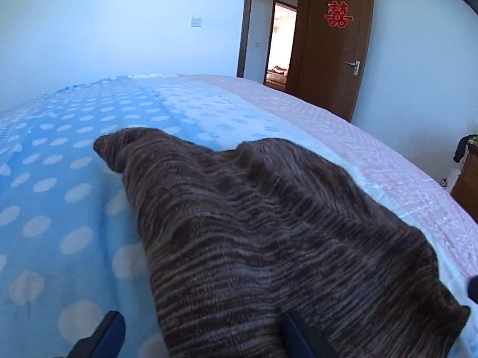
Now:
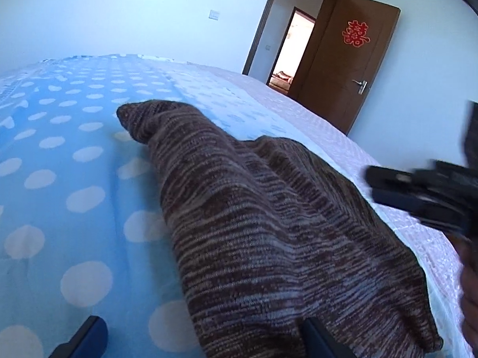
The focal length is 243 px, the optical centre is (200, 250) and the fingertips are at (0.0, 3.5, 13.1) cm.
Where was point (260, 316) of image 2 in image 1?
[229, 349]
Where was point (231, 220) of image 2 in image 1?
[195, 254]
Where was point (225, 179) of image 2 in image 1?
[186, 211]
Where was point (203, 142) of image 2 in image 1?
[163, 173]
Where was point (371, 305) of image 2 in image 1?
[376, 309]
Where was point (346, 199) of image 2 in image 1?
[336, 193]
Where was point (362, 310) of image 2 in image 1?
[364, 317]
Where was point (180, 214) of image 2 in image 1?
[154, 249]
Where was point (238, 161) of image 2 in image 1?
[204, 184]
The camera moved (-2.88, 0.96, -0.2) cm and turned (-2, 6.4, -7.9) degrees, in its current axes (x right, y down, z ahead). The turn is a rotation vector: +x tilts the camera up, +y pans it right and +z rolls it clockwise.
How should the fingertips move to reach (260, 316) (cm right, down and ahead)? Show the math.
Same point in image 1: (229, 349)
Lens distortion: small
With the camera's turn undone = (229, 349) rotated by (2, -6.4, 7.9) degrees = (189, 340)
Shift in x = 189 - 260 = -71 px
Pixels from centre = 189 - 200 = -11 px
Depth = (focal length · move right - pixels from centre · move ahead) / shift = (243 · (-2.88) - (-11) · (-0.2)) / (-71) = (-699.84 - 2.2) / (-71) = -702.04 / (-71) = 9.9 cm
Right of the camera = (x - centre x) · depth / focal length = (260 - 200) · 9.9 / 243 = 2.4 cm
Down from the camera = (y - centre y) · depth / focal length = (316 - 250) · 9.9 / 243 = 2.7 cm
Offset = (right, down, depth) - fingertips = (2.4, 2.7, 9.9) - (0.0, 3.5, 13.1) = (2.4, -0.8, -3.2) cm
Between the fingers? maybe
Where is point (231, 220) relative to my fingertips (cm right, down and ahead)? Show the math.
Same point in image 1: (195, 254)
Lens distortion: small
With the camera's turn undone = (195, 254) rotated by (2, -6.4, 7.9) degrees = (168, 243)
Shift in x = 168 - 231 = -63 px
Pixels from centre = 168 - 200 = -32 px
Depth = (focal length · move right - pixels from centre · move ahead) / shift = (243 · (-2.88) - (-32) · (-0.2)) / (-63) = (-699.84 - 6.4) / (-63) = -706.24 / (-63) = 11.2 cm
Right of the camera = (x - centre x) · depth / focal length = (231 - 200) · 11.2 / 243 = 1.4 cm
Down from the camera = (y - centre y) · depth / focal length = (220 - 250) · 11.2 / 243 = -1.4 cm
Offset = (right, down, depth) - fingertips = (1.4, -1.4, 11.2) - (0.0, 3.5, 13.1) = (1.4, -4.9, -1.9) cm
Between the fingers? no
